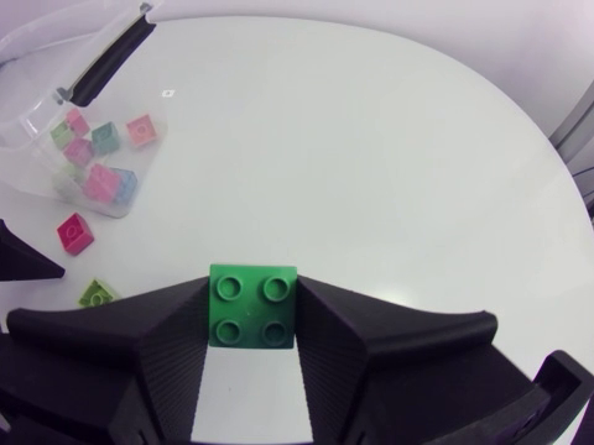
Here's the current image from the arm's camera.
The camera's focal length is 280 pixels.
Depth reading at the red brick near 76,233, in cm? Just the number. Answer: 22.3
Work out how far the dark green four-stud brick near 253,310 is from the camera's viewpoint. [cm] Just the number. Answer: 9.2
From this vantage point, how far off is the surface at 192,135, in cm? Just the number. Answer: 30.7
depth check: the surface at 139,194 beyond the surface at 234,365? True or false? Answer: True
Who's farther from the camera here, the surface at 339,230 or the surface at 264,435? Answer: surface at 339,230
